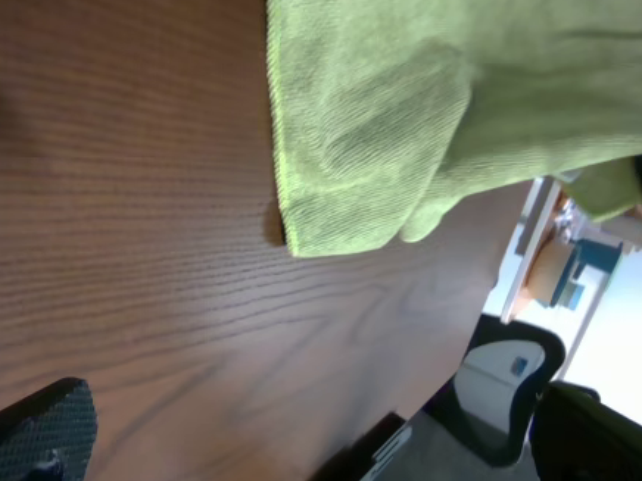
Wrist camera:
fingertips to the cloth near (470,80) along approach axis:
24.5 cm
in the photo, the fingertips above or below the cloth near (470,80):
Below
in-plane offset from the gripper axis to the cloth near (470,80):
Right: 10.3 cm and up: 2.7 cm
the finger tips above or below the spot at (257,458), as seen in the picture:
Above
